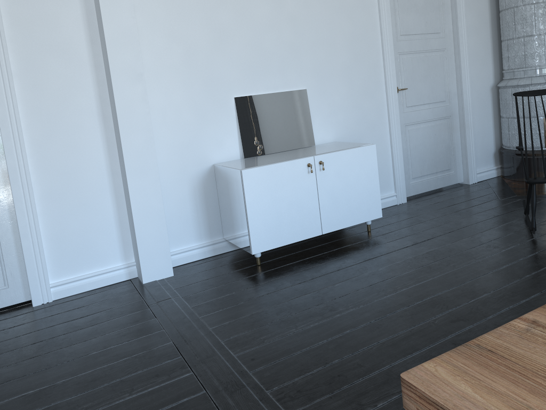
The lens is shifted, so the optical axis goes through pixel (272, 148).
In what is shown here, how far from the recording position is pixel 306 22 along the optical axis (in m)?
4.11

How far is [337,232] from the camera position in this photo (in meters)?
4.01

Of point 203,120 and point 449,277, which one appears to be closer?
point 449,277

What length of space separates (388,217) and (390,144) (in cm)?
76

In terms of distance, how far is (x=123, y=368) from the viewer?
2284 mm

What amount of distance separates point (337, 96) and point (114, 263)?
2.35 meters

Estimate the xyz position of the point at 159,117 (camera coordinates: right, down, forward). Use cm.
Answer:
(-85, -24, 354)

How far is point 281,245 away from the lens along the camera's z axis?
3447mm

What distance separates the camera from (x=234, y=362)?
7.26ft

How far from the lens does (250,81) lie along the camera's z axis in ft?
12.7

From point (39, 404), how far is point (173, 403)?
0.62 metres

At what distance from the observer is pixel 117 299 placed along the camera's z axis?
313cm

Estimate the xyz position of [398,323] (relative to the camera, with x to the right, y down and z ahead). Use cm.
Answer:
(64, 89, 240)

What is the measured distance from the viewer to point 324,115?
4244 mm

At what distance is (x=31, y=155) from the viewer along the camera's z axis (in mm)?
3153

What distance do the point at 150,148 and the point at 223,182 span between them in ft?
2.05

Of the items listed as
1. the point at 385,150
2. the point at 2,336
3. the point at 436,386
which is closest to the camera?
the point at 436,386

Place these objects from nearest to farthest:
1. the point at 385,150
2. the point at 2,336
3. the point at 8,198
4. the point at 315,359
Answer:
the point at 315,359
the point at 2,336
the point at 8,198
the point at 385,150

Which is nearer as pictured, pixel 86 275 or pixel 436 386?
pixel 436 386

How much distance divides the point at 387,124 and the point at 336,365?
9.48ft

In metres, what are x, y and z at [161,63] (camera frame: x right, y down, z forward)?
(-0.84, -0.64, 3.53)

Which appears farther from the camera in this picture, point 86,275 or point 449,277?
point 86,275

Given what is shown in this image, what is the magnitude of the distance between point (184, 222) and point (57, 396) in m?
1.67
